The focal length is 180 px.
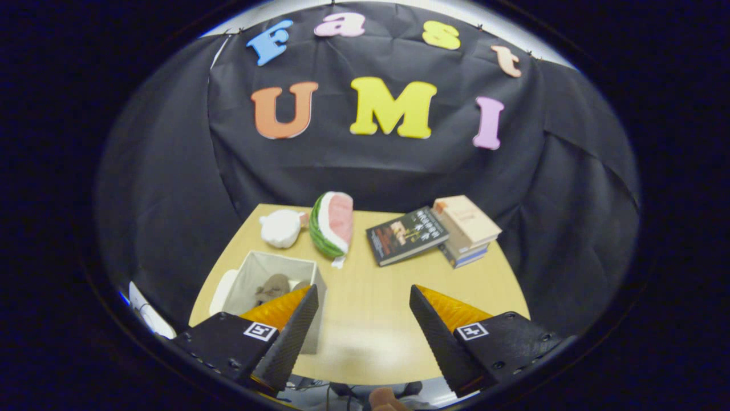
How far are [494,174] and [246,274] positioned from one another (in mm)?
1163

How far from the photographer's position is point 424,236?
1.946ft

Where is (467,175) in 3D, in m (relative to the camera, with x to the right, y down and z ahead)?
(0.495, -0.193, 0.826)

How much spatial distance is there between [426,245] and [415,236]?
5.4 cm

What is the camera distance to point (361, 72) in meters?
0.564

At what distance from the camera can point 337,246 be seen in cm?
55.5

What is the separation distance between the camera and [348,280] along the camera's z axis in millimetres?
537

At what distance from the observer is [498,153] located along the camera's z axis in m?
0.747

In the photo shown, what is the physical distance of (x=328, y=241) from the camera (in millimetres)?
553

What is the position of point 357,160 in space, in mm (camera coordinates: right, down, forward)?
(-59, -249, 804)

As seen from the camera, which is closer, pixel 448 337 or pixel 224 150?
pixel 448 337

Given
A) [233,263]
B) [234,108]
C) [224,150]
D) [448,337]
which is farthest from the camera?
[224,150]

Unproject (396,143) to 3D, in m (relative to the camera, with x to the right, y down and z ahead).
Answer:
(0.115, -0.328, 0.757)

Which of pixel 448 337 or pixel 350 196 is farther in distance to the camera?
pixel 350 196

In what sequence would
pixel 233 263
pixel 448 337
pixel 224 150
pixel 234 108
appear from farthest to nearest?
1. pixel 224 150
2. pixel 234 108
3. pixel 233 263
4. pixel 448 337

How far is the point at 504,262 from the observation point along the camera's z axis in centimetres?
58.1

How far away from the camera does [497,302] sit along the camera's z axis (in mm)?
421

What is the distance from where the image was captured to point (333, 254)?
55.5 cm

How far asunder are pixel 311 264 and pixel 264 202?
0.744 m

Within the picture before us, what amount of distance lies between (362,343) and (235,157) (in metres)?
1.094

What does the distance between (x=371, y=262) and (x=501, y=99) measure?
3.522 feet

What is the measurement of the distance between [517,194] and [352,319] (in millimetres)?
1168

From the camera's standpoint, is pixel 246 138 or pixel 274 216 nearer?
pixel 274 216
